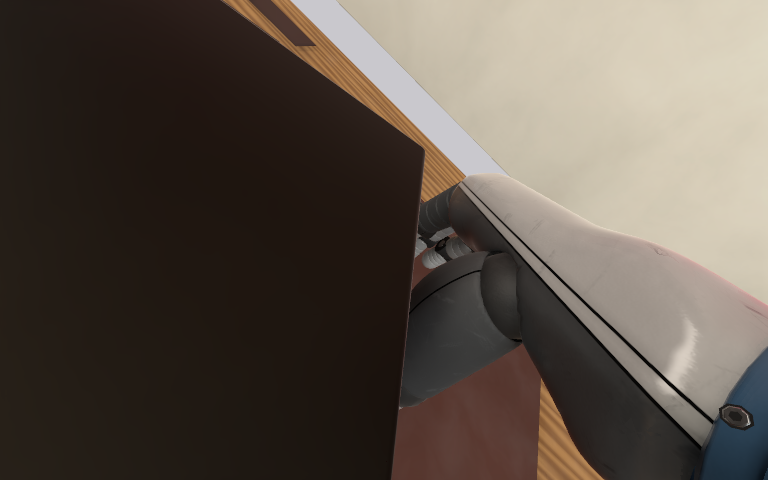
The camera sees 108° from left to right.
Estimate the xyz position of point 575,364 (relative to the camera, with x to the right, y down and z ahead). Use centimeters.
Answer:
(4.7, 3.1, 6.9)

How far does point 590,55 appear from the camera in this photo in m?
0.573

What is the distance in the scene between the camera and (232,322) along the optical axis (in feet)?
0.104

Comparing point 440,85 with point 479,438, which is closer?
point 479,438

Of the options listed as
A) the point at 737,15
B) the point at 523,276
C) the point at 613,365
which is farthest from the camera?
the point at 737,15

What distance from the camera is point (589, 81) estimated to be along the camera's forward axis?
0.594 metres

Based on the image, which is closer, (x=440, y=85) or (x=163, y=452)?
(x=163, y=452)

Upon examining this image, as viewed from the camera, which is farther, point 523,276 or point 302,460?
point 523,276

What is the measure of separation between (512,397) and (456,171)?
0.425m

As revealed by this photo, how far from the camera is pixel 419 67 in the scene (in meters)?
0.725

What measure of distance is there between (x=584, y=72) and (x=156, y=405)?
807 mm

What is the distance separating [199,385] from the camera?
0.090ft

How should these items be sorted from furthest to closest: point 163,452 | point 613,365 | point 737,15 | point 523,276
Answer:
1. point 737,15
2. point 523,276
3. point 613,365
4. point 163,452

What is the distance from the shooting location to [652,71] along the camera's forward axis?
1.792 ft

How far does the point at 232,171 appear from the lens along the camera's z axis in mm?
41

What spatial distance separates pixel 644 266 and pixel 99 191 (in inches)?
4.04

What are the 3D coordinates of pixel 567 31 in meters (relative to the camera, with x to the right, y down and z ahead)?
(0.373, -0.424, 0.570)

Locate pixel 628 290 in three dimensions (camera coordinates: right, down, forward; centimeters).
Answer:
(5.9, 1.2, 6.7)

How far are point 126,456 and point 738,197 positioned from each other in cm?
95.2

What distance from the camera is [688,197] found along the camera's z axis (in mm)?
621

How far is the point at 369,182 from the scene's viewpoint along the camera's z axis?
5.7 cm

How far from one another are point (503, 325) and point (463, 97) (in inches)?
29.60

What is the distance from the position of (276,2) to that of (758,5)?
82.8 cm
